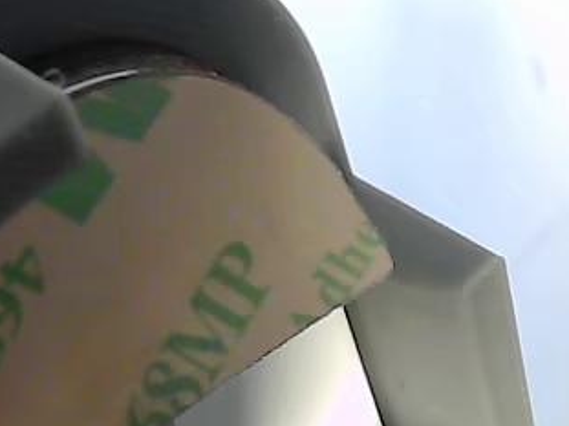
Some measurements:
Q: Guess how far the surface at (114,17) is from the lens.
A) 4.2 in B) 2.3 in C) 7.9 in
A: A
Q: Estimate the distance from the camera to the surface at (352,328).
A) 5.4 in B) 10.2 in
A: A
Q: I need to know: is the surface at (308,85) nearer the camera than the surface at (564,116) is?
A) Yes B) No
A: A
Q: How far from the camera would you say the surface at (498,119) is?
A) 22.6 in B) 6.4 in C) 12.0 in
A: C
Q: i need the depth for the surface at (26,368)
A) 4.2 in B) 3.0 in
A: A
